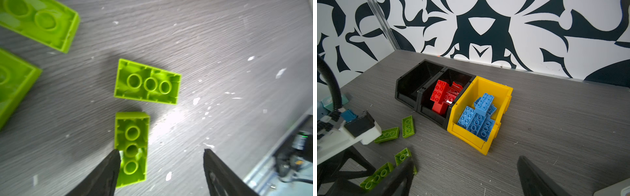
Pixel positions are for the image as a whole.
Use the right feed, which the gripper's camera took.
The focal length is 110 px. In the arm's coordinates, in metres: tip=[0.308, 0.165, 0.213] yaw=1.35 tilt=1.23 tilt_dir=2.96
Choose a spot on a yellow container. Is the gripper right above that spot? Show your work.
Yellow container: pixel (466, 136)
Where the gripper would land: (475, 191)
Offset right in the picture: about -0.017 m
Offset up in the picture: about 0.101 m
Picture right, in the arm's axes = (cos(yaw), sin(yaw)) = (cos(1.35), sin(1.35)) = (0.219, 0.976)
Picture up, in the arm's axes = (-sin(yaw), cos(yaw)) = (-0.976, 0.219)
Move = offset right * picture right + offset up * picture up = -0.017 * (0.219, 0.976) + 0.101 * (-0.976, 0.219) = (-0.102, 0.006) m
Target = tip + move = (0.308, 0.165) + (-0.102, 0.006) = (0.206, 0.171) m
Length of the move = sqrt((-0.102)^2 + 0.006^2) = 0.102 m
Lined up (within 0.02 m)? 0.102 >= 0.02, so no
